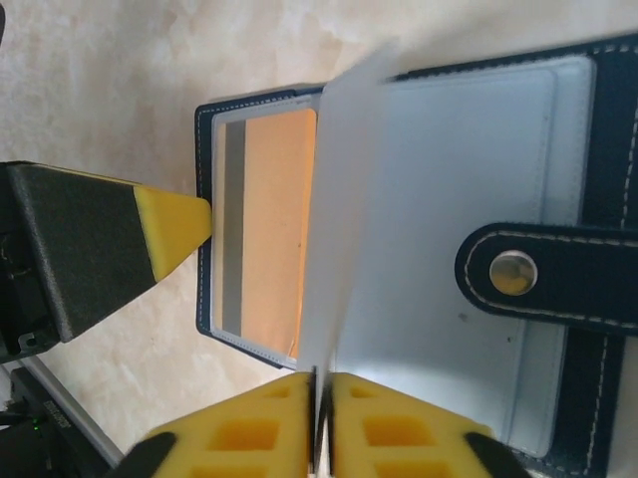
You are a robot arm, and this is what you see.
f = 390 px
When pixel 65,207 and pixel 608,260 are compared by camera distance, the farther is pixel 65,207.
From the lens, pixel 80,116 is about 26.7 cm away.
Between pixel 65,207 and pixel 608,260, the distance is 15.0 cm.
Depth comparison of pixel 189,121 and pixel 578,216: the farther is pixel 189,121.
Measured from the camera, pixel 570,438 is 9.3 cm away.
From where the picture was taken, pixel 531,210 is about 9.4 cm away.
